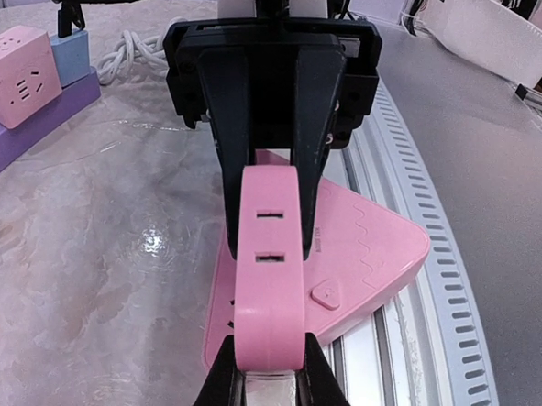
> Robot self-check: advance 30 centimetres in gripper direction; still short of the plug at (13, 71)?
no
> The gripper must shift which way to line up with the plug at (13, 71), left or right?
Left, I think.
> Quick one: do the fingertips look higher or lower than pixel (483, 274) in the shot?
The fingertips are lower in the shot.
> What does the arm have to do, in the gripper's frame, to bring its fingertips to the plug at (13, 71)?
Move the gripper 18.5 centimetres to the left, 8.5 centimetres up and 13.5 centimetres forward.
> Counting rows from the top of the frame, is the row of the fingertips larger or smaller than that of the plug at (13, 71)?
The row number is larger for the fingertips.
